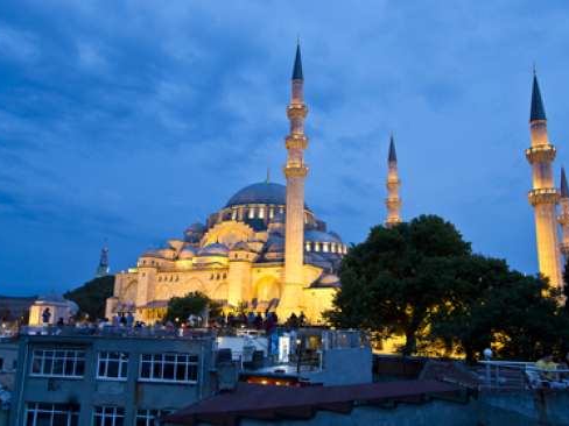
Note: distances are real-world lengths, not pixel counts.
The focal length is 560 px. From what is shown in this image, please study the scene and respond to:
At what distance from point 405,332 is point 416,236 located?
4.79m

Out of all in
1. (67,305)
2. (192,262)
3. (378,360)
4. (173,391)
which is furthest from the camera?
(192,262)

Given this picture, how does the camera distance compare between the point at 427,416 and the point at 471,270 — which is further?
the point at 471,270

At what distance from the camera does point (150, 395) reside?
14525 mm

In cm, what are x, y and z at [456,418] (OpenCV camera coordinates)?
(305, 366, 998)

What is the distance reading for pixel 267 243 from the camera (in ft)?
198

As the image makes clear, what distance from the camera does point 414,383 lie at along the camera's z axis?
10686 millimetres

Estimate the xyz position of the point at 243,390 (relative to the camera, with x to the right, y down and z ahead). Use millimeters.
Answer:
(-888, 3809, 11946)

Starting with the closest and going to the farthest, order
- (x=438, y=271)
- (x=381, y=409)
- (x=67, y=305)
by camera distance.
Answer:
(x=381, y=409)
(x=438, y=271)
(x=67, y=305)

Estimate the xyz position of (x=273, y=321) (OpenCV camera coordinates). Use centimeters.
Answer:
(-44, 429, 2198)

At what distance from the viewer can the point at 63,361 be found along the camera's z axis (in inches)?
618

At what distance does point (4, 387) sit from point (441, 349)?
54.3ft

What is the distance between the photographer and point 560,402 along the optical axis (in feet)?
27.9

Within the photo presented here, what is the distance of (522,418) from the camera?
29.9 ft

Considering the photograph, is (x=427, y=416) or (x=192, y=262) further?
(x=192, y=262)

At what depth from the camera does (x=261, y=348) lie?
1738 cm

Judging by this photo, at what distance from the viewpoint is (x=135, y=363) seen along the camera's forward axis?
584 inches

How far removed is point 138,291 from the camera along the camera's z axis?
195 feet

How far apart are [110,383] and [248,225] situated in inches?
2022

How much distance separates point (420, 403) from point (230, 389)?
464cm

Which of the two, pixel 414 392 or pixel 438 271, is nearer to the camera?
pixel 414 392

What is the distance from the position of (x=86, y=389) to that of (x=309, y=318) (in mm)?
32942

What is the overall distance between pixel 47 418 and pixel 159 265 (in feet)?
151
